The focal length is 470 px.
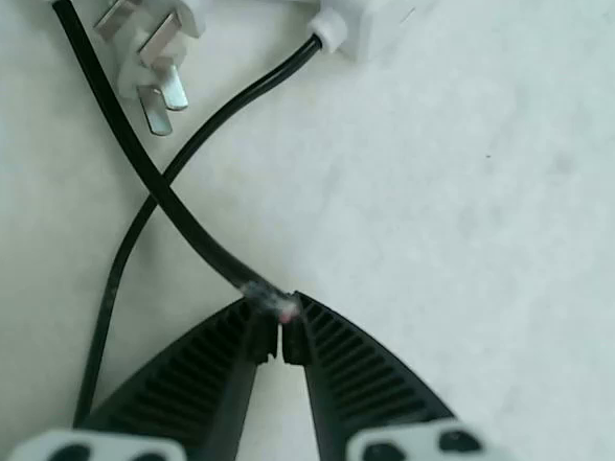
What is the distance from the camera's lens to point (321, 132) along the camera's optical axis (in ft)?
0.475

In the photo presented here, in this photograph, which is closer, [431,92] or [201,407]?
[201,407]

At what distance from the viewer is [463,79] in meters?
0.148

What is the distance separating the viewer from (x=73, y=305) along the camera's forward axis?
0.447ft

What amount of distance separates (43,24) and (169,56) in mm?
42

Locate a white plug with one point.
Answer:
(158, 43)

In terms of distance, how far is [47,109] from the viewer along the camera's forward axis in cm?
14.0

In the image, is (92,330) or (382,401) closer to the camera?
(382,401)

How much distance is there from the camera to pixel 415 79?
148 mm

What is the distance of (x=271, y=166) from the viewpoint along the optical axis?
0.468 ft

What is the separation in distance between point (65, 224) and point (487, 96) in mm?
133

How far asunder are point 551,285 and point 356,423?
90mm

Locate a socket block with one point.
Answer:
(383,23)

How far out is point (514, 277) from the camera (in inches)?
5.71

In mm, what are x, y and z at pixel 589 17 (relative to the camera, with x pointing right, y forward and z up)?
(89, 152, 67)

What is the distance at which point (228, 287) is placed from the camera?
0.139m

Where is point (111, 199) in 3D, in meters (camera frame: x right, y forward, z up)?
(-0.058, 0.139, 0.009)

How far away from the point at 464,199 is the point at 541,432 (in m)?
0.071
